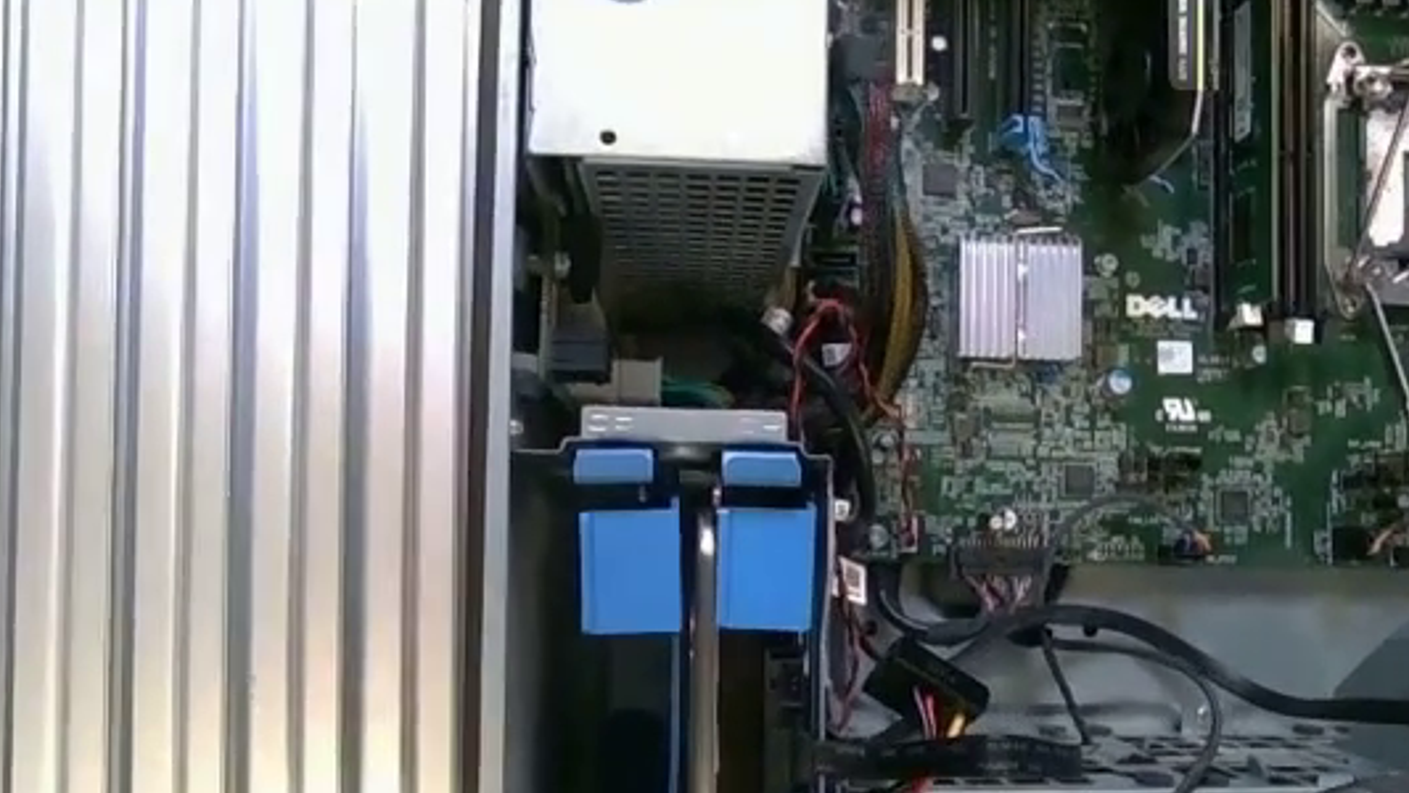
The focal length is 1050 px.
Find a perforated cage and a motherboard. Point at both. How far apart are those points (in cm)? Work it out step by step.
Perforated cage: at (707, 233), depth ≈ 26.6 cm
Motherboard: at (1254, 181), depth ≈ 35.8 cm
Gap in the image plane ≈ 18.9 cm
Depth gap = 35.8 − 26.6 = 9.2 cm
Distance = √(gap in the image plane² + depth gap²) = √(18.9² + 9.2²) = 21.0 cm
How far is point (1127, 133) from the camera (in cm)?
33.7
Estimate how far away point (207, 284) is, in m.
0.36
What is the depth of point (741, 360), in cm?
35.1
